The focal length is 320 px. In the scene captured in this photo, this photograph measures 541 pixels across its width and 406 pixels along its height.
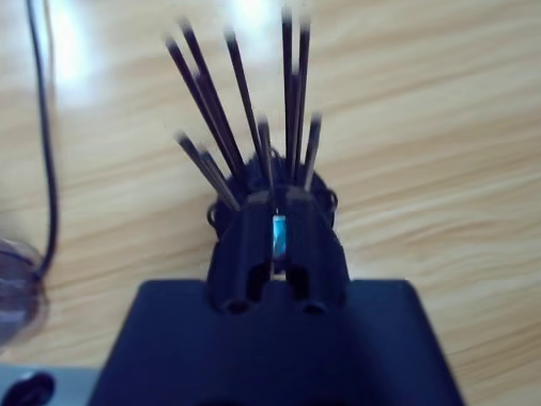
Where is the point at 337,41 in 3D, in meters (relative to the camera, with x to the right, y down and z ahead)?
(0.071, -0.171, 0.337)

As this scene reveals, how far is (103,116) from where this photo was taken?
32.8cm

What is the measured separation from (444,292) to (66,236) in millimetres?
348

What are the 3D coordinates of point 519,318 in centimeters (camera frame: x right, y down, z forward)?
(21.4, 10.0, 26.5)

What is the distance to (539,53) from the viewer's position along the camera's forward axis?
1.059 ft

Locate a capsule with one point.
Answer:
(278,236)

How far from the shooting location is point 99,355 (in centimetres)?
27.4

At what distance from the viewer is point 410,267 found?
11.01 inches

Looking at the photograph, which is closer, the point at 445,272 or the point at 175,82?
the point at 445,272

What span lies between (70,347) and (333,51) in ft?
1.239

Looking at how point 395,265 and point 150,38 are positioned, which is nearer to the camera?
point 395,265

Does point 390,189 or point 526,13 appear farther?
point 526,13

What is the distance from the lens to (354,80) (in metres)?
0.325

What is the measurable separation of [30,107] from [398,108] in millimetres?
378

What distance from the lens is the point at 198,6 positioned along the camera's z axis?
1.164 feet

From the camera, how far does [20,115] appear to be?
1.094ft

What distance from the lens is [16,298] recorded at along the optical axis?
25.4 cm

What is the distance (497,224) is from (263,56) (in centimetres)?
28.2
